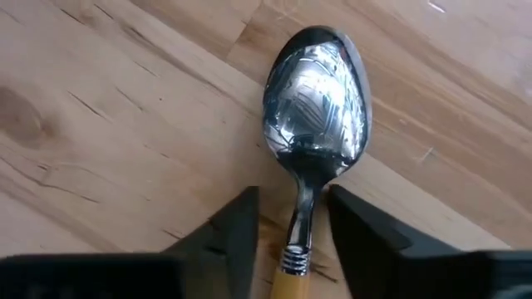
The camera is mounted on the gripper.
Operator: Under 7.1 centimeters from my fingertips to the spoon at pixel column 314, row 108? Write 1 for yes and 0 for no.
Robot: 1
